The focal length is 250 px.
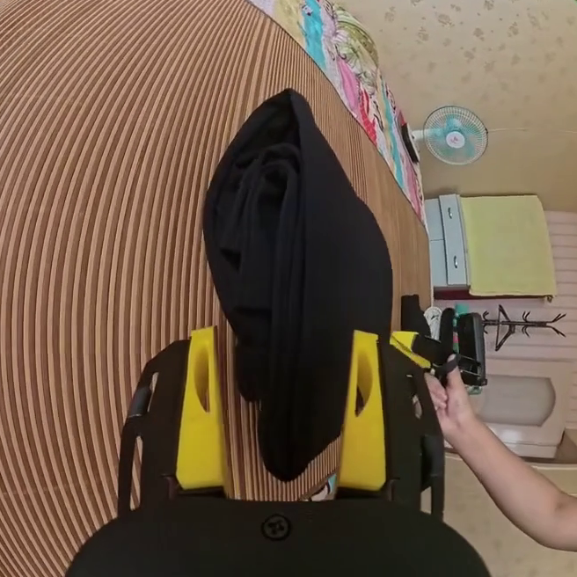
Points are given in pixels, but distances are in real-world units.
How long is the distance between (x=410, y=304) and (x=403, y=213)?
1.214 ft

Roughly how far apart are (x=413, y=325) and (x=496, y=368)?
7.777 feet

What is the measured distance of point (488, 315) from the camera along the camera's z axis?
212.3 centimetres

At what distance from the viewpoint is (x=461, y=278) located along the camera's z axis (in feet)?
6.61

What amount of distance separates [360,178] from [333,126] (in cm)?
14.1

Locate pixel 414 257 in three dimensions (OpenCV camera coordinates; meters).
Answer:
(0.537, -0.148, 0.987)

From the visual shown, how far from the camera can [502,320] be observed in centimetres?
203.6

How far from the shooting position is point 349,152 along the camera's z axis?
545 millimetres

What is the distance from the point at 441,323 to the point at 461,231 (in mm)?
1710

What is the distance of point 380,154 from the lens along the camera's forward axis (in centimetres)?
75.6

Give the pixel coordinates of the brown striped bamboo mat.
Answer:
(39, 255)

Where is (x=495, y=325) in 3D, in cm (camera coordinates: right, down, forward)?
(221.4, 29.4, 207.8)

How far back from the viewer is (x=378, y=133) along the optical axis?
2.610ft

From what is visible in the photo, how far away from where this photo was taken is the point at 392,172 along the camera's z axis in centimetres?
87.3

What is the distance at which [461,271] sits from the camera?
2023 mm
